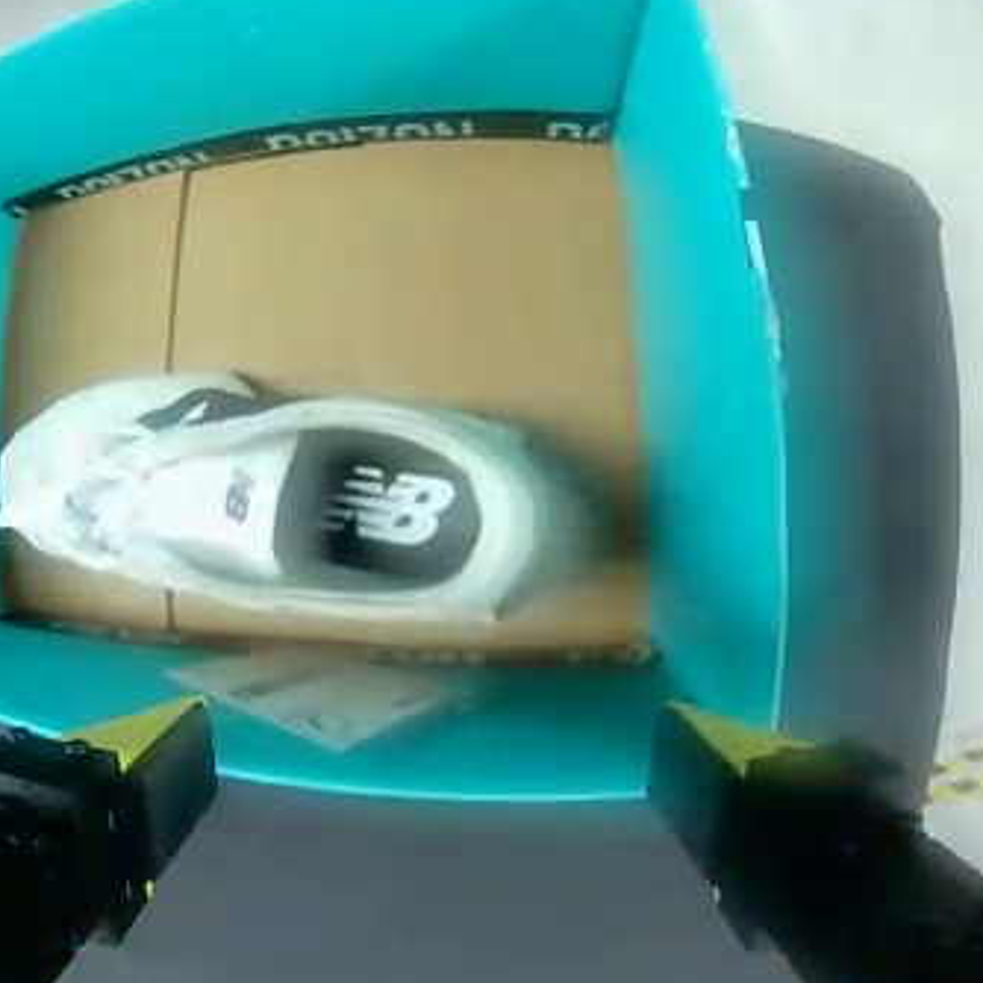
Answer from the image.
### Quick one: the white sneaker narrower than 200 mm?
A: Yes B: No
A

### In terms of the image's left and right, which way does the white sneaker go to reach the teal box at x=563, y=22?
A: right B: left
A

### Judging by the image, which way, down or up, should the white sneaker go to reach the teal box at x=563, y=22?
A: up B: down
A

